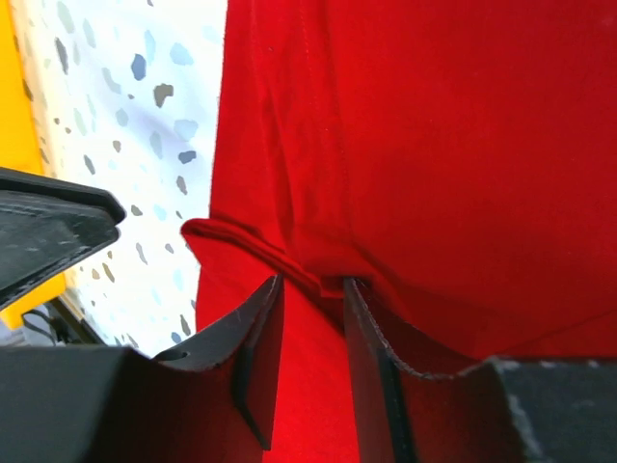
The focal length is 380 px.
The actual distance between pixel 238,409 and pixel 132,295 is close to 29.0 cm.
The estimated depth of pixel 449,303 from the camera is 12.9 cm.
In this image, pixel 391,298 is behind pixel 238,409 by roughly 7.1 cm.
A straight line from pixel 597,49 to pixel 449,303 would be 8.1 cm long.
distance from pixel 77,241 to pixel 346,199 is roughly 9.5 cm
Measured from the camera, pixel 597,49 is 8.4 cm away.
Along the camera's viewing axis, pixel 77,241 is 13.0 cm out.
